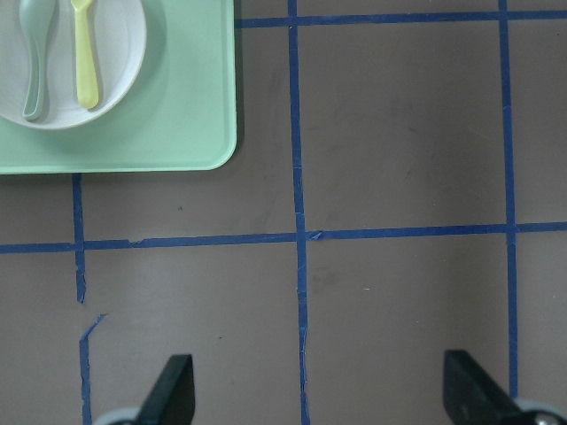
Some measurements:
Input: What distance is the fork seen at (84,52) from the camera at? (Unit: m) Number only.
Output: 0.436
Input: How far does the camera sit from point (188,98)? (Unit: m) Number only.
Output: 0.453
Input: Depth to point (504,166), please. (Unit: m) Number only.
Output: 0.469
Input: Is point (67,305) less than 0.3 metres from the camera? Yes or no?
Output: no
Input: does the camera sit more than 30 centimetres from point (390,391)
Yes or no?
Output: yes
